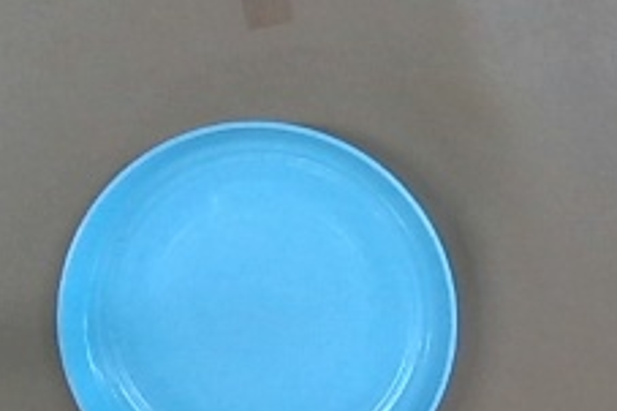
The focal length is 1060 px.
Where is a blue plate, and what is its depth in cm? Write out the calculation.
Location: (256, 319)
Endpoints: (58, 319), (455, 319)
Size in pixels = 455 - 58 = 397 px
Real size ~ 19.8 cm
Depth = focal length * real size / size in pixels = 1060 * 19.8 / 397 = 52.9 cm
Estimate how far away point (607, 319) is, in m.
0.543
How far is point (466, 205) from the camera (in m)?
0.540
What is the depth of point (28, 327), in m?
0.546
